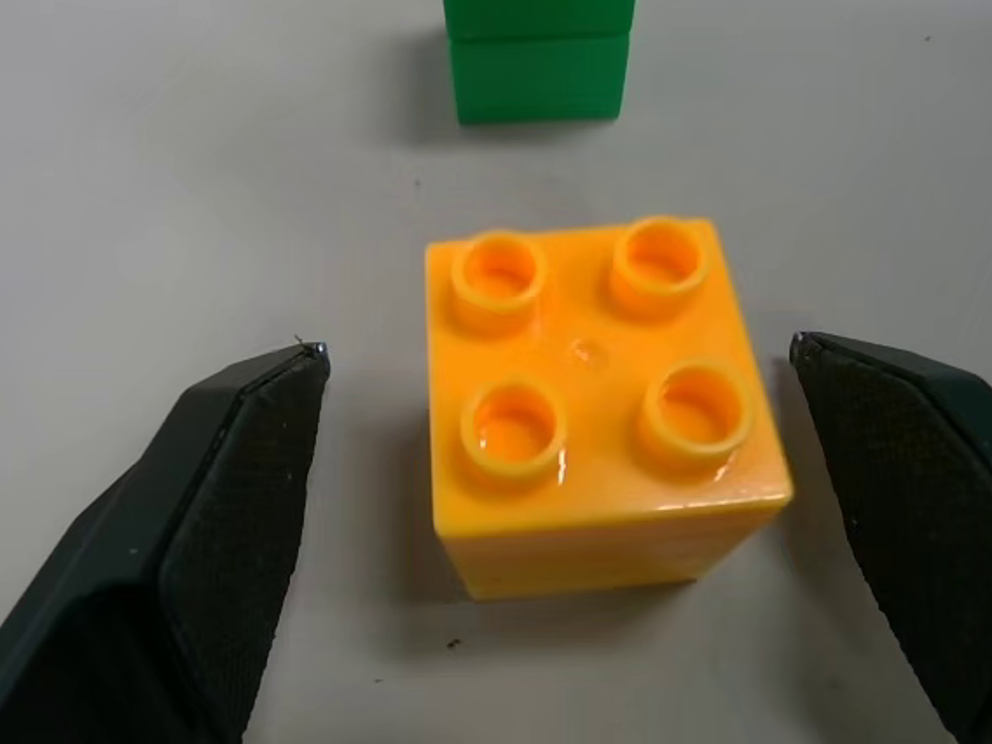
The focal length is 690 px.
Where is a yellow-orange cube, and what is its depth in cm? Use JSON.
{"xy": [598, 404], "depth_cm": 7.5}
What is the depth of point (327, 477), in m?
0.100
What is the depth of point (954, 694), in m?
0.065
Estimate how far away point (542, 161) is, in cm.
13.1
